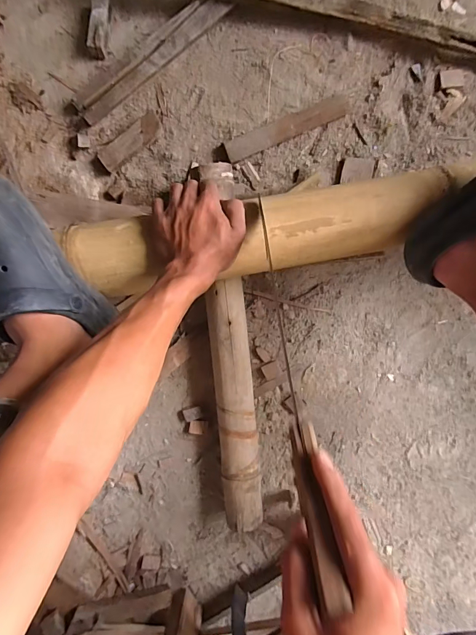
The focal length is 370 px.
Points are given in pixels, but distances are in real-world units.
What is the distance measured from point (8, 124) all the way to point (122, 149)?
18.0 centimetres

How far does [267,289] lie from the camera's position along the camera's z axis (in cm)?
62.7

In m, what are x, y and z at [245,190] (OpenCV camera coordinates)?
(0.012, -0.210, 0.609)

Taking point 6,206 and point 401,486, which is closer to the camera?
point 6,206

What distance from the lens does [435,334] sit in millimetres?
645

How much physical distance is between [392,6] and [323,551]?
72.5 centimetres

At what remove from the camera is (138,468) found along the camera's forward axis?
0.633 metres

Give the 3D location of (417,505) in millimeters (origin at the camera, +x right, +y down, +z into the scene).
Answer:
(317, 332, 666)

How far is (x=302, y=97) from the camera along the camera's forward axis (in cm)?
58.6

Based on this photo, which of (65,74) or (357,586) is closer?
(357,586)

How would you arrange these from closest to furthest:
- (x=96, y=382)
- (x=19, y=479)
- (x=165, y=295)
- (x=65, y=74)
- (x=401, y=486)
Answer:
1. (x=19, y=479)
2. (x=96, y=382)
3. (x=165, y=295)
4. (x=65, y=74)
5. (x=401, y=486)

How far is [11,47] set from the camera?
1.818ft

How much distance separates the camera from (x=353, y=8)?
540 millimetres

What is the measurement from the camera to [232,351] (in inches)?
22.25

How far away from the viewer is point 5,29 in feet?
1.812

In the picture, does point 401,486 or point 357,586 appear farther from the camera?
point 401,486

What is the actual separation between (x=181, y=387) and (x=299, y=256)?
304 millimetres

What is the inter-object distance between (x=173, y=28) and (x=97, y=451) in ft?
1.911

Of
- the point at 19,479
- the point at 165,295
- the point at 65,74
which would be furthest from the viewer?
the point at 65,74

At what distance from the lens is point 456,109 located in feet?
1.998

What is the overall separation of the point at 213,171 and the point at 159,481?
19.99 inches

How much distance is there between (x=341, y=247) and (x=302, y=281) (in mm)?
157

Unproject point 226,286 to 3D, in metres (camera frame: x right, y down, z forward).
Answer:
(-0.018, -0.047, 0.553)
